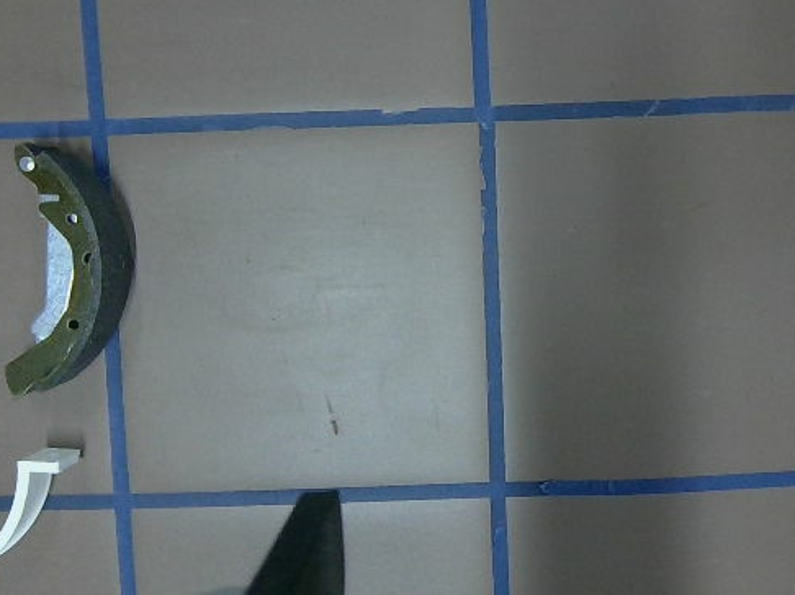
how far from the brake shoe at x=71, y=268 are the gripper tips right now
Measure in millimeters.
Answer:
414 millimeters
